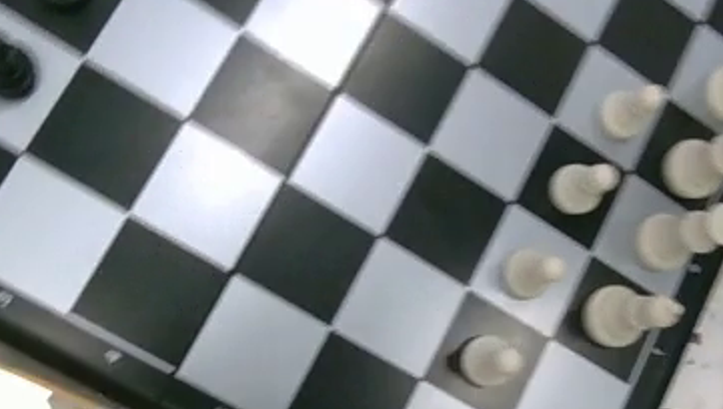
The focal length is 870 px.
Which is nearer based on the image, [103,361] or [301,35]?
[103,361]

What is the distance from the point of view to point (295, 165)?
26.0 cm

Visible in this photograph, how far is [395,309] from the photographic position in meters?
0.258

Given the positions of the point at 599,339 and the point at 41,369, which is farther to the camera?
the point at 599,339

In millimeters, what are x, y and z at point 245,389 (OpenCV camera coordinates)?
(-33, 52, 244)

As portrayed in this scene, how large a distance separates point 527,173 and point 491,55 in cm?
3.9

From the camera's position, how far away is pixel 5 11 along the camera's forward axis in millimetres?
250

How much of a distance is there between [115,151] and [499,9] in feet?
0.417

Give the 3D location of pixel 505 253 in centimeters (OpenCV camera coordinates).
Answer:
(4.5, 1.5, 27.0)

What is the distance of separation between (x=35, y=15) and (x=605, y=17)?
0.577 ft

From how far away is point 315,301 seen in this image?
0.830 ft

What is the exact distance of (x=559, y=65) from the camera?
0.941 feet

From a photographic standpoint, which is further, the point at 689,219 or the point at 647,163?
the point at 647,163

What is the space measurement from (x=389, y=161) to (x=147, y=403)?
3.91 inches

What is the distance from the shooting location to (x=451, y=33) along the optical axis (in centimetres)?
28.0

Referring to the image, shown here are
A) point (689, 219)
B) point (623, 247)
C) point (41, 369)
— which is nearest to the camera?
point (41, 369)

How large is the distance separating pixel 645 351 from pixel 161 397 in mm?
152

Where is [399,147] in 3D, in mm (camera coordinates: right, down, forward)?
(12, -17, 268)

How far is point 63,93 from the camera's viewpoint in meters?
0.249

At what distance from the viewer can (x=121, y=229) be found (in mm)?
245

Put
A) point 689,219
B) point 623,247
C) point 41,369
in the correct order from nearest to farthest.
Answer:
point 41,369
point 689,219
point 623,247

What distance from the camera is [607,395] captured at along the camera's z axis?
0.268 meters

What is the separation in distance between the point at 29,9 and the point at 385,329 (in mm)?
132
